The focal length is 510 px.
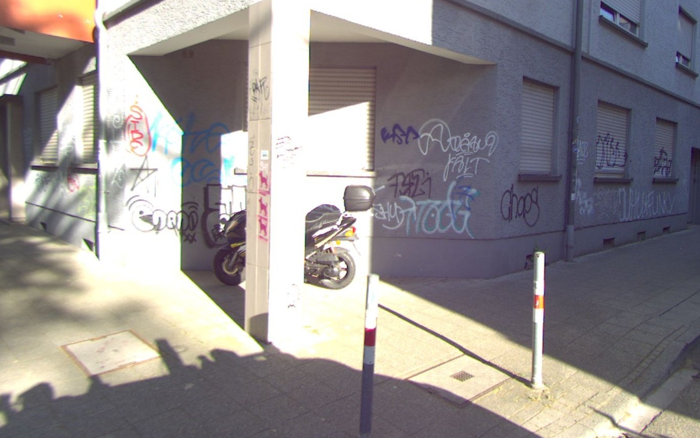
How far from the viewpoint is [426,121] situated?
6.68 meters

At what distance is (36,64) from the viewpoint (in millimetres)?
10354

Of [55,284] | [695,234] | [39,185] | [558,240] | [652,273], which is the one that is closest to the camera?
[55,284]

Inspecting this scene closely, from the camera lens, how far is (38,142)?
10.8 m

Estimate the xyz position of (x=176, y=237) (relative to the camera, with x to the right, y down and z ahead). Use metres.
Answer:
(-2.33, 0.23, 7.06)

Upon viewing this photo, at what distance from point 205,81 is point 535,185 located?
4846mm

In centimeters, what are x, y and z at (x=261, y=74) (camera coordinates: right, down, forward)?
(-76, -120, 440)

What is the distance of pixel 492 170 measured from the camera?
6697 millimetres

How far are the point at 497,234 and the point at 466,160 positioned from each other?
41.4 inches

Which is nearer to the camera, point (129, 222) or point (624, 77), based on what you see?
point (129, 222)

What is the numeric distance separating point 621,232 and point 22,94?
12821 mm

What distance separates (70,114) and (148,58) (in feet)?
9.22

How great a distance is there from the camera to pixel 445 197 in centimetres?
678

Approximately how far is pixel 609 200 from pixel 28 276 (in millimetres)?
9341

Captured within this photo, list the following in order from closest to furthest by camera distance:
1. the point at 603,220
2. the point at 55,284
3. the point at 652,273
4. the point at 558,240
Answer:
1. the point at 55,284
2. the point at 652,273
3. the point at 558,240
4. the point at 603,220

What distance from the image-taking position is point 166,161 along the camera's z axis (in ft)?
22.7

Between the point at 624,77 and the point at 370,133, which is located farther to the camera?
the point at 624,77

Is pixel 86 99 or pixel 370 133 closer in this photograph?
pixel 370 133

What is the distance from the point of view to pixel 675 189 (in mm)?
12151

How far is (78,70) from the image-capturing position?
8.38 meters

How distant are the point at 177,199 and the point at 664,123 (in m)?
11.0

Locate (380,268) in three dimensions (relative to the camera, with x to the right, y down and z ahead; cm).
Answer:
(43, 64, 693)

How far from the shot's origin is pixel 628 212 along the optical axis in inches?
398
